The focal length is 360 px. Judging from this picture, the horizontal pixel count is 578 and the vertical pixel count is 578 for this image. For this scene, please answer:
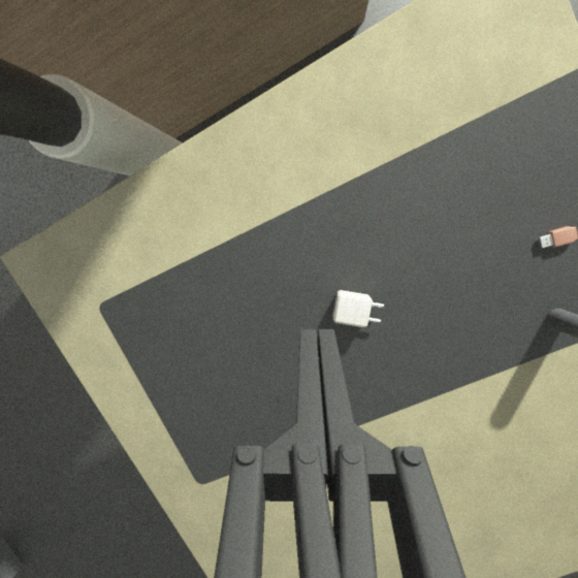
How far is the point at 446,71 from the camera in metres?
0.39

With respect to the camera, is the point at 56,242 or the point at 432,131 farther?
the point at 56,242

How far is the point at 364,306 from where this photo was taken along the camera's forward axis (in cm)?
41.6

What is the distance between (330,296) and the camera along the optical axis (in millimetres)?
444

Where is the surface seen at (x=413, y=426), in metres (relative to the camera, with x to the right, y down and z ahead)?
(0.162, 0.179, 0.467)

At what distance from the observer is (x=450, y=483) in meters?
0.48

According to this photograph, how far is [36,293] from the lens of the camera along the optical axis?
474 mm

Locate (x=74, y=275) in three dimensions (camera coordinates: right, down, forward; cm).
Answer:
(-27.7, -1.8, 46.5)

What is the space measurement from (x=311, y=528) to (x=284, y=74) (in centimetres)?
109.0

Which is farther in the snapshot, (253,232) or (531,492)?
(531,492)

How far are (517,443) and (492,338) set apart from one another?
0.15m

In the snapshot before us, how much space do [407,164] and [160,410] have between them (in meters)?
0.44

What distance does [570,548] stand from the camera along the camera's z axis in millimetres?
482

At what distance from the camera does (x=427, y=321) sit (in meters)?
0.44

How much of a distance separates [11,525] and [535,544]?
5.502 feet

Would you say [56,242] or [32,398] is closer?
[56,242]

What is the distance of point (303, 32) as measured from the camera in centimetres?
83.0
